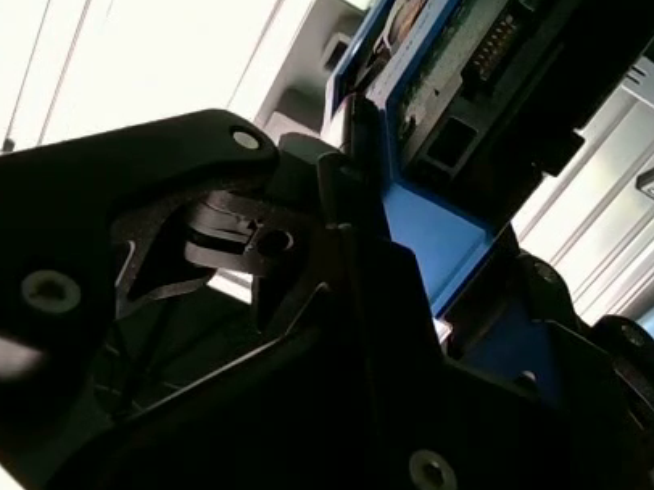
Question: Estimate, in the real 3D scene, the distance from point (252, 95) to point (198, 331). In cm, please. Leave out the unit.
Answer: 120.5

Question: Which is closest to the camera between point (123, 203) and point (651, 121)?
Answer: point (123, 203)

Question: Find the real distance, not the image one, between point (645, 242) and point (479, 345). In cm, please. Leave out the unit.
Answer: 46.7

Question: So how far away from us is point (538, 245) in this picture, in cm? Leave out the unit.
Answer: 53.1

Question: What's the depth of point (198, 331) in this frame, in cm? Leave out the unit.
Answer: 161.0

